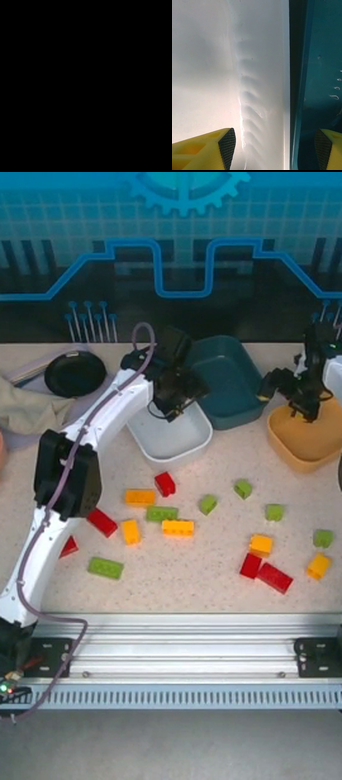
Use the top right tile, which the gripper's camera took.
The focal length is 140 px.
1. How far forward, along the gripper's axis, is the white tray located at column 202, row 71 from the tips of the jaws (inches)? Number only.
1.6
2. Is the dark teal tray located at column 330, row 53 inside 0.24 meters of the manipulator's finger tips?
Yes
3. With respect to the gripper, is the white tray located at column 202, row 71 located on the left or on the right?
left
